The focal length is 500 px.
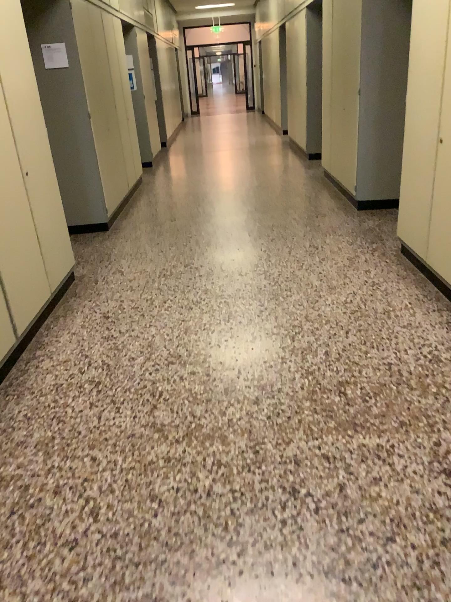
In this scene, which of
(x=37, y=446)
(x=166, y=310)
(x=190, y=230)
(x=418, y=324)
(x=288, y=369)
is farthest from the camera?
(x=190, y=230)

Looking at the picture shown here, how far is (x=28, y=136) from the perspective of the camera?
3.09 m

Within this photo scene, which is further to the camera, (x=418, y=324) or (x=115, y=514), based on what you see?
(x=418, y=324)

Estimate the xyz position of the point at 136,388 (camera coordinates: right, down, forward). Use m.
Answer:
(-0.46, 0.48, 2.58)

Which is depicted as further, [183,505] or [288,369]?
[288,369]

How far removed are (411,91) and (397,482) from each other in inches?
99.1

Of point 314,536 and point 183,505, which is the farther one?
point 183,505

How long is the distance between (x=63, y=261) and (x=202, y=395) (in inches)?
68.5

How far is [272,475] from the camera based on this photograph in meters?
1.94

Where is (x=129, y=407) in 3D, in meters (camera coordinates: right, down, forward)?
(-0.47, 0.55, 2.44)

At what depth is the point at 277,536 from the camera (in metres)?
1.69

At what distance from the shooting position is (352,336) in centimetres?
288

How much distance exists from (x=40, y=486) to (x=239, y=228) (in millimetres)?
3407

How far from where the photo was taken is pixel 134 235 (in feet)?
16.4

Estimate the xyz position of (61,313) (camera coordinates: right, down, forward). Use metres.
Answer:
(-1.15, 0.13, 3.51)

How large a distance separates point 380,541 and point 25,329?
2225mm

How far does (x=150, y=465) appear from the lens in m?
2.04

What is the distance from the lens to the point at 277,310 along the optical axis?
129 inches

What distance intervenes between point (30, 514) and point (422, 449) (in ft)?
5.05

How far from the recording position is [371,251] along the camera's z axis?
4121 millimetres

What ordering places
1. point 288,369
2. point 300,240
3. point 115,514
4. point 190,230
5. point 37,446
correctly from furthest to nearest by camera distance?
point 190,230 → point 300,240 → point 288,369 → point 37,446 → point 115,514

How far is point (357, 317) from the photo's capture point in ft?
10.1

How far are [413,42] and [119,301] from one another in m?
2.59
